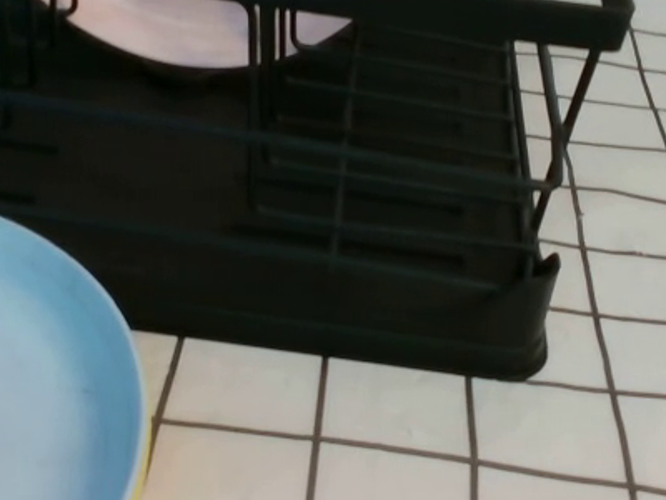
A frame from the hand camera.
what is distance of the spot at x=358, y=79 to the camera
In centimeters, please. 48.5 centimeters
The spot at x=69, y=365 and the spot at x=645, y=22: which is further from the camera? The spot at x=645, y=22
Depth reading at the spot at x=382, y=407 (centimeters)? 34.4 centimeters
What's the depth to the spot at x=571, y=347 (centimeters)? 38.2 centimeters
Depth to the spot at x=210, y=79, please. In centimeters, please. 45.9 centimeters
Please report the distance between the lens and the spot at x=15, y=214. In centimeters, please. 35.9 centimeters
